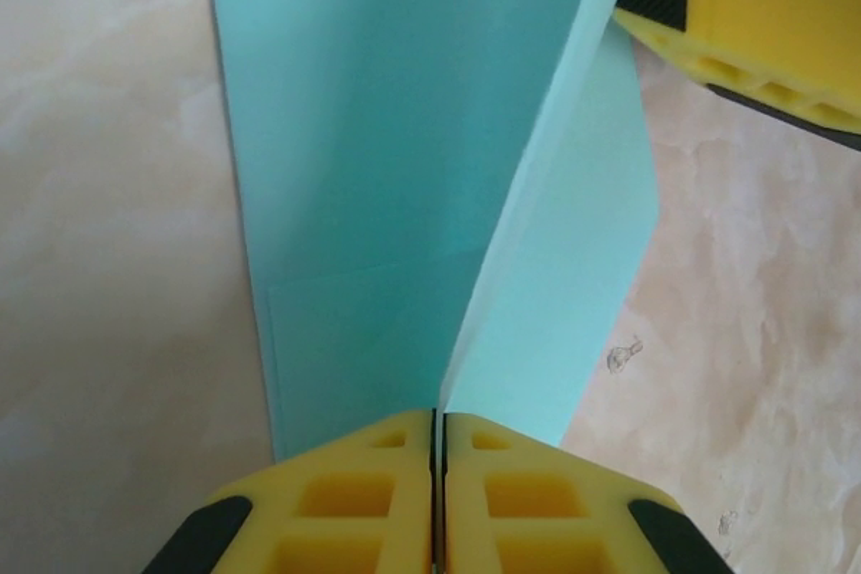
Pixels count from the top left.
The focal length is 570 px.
- Would the hand remain short of the paper near 395,17 following a 84 mm forward move along its axis?
- Nope.
- What side-to-side motion aligns the claw with the paper near 395,17? Reply in plain English.
- The arm's lateral step to align the jaws with the paper near 395,17 is 8 mm to the left.
- How far is the paper near 395,17 from the tool's pointing line, up or down, in the wrist camera image? Reply in plain English.
- For the arm to point straight at the paper near 395,17, its up/down shift in the gripper's own frame is 62 mm up.
